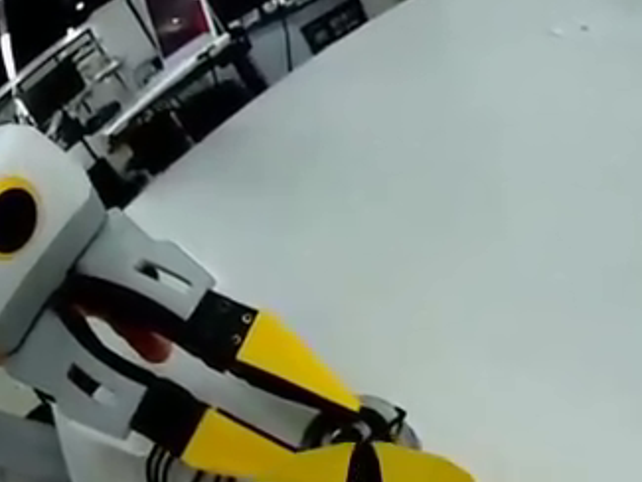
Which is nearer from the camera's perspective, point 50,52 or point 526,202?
point 526,202

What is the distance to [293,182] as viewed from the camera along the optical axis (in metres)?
0.345

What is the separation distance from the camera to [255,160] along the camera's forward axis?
0.430 meters

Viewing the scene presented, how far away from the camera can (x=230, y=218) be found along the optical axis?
0.353 m

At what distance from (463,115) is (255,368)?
0.832ft

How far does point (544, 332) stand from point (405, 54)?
44.1 cm

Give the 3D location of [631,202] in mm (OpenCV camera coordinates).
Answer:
(153, -19, 165)

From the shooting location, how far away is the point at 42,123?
9.881ft

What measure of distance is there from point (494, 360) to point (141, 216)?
1.489ft

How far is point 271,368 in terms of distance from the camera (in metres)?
0.139

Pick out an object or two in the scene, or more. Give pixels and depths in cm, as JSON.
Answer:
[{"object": "wheel", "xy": [390, 423], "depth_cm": 13.2}]

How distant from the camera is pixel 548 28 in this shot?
1.222 feet

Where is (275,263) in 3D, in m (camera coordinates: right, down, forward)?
(-0.030, 0.015, 0.270)

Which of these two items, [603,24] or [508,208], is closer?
[508,208]

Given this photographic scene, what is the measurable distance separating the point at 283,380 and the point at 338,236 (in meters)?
0.134

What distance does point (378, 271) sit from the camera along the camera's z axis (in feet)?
0.720

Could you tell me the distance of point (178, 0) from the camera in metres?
0.654

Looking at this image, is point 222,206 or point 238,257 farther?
point 222,206
